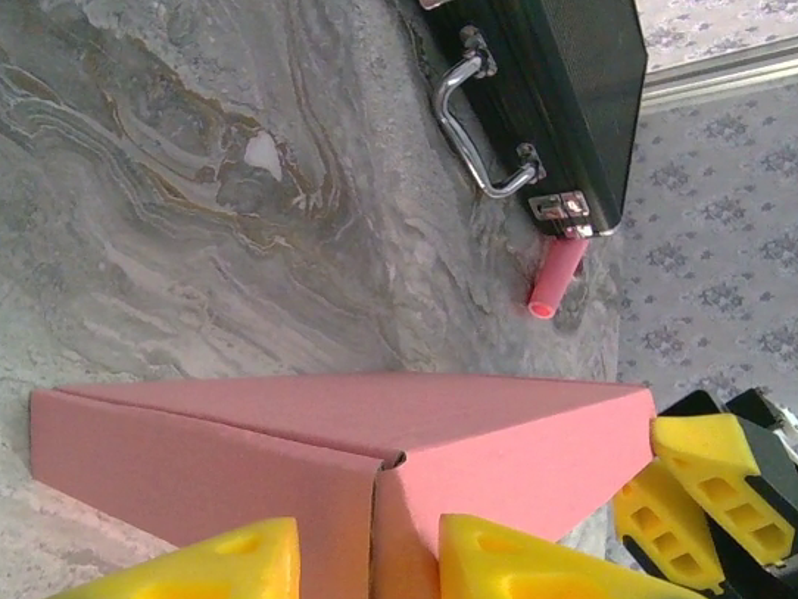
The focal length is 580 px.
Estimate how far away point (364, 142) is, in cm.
30.0
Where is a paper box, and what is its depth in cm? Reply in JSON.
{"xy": [364, 448], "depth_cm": 10.1}
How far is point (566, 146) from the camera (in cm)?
38.5
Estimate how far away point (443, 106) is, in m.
0.34
